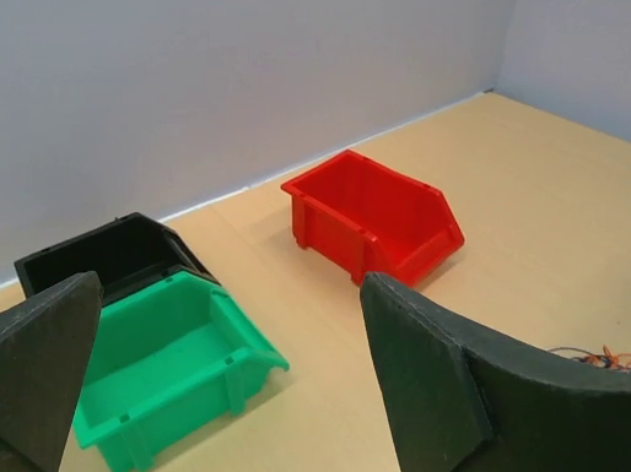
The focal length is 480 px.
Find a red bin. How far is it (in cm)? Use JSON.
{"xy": [370, 216], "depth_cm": 62.5}
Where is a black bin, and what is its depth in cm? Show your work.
Position in the image: (131, 251)
Edge pixels: (18, 279), (186, 245)
Size in pixels = √((186 − 18)² + (279 − 245)²) = 171 px
Real size ≈ 18.1 cm
Distance from the camera = focal length × real size ÷ size in pixels = 480 × 18.1 ÷ 171 = 50.8 cm
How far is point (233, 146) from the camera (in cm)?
66.8
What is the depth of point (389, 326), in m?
0.124
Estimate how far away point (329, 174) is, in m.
0.606
